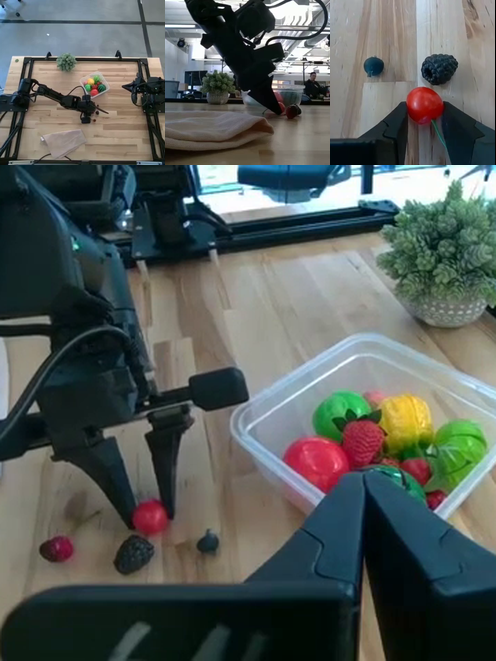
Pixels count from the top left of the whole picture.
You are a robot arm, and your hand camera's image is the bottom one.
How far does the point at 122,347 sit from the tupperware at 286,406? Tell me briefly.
Close to 14.8 cm.
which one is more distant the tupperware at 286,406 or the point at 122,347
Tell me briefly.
It's the tupperware at 286,406.
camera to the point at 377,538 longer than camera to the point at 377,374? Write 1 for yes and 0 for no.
0
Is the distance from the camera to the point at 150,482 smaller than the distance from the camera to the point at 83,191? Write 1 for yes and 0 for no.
0
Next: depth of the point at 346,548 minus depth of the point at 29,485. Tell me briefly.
That's about -34.5 cm.
